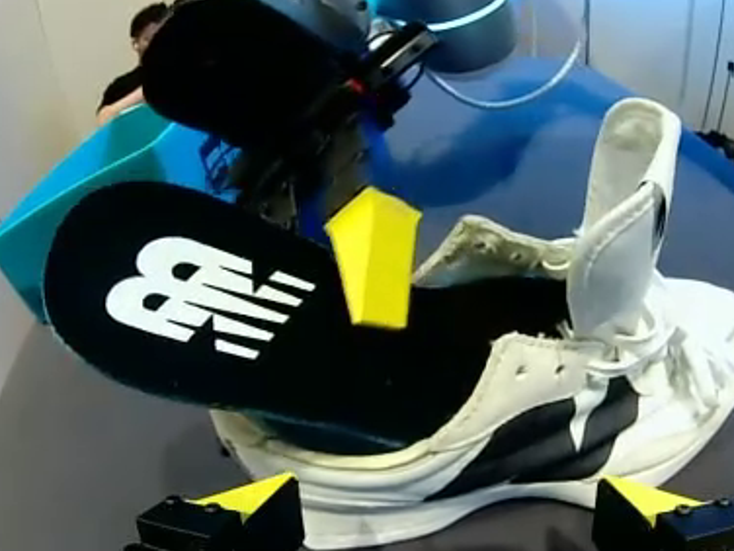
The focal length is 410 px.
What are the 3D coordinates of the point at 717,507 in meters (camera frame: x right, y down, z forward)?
(0.072, 0.048, 0.053)

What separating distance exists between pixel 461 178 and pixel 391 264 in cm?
33.1

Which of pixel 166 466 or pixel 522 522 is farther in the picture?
pixel 166 466

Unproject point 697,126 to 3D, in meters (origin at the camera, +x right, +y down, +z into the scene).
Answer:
(1.850, -0.968, 1.730)

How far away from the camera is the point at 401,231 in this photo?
0.409 feet

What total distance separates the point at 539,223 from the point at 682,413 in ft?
0.746

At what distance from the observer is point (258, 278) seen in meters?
0.107

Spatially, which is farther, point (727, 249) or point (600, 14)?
point (600, 14)

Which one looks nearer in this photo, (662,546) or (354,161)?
(662,546)

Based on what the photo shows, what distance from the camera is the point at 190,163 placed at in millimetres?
369

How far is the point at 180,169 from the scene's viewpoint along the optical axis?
35.1cm

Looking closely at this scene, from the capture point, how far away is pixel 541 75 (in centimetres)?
72.6

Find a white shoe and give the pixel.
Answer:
[611, 376]

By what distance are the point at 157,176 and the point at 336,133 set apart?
0.243 meters

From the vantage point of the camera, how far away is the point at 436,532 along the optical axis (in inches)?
6.82

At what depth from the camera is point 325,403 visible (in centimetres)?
11.0

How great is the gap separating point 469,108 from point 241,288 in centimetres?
59.0

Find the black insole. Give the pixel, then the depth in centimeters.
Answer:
[203,305], 9.3 centimeters

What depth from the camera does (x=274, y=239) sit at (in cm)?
11.6
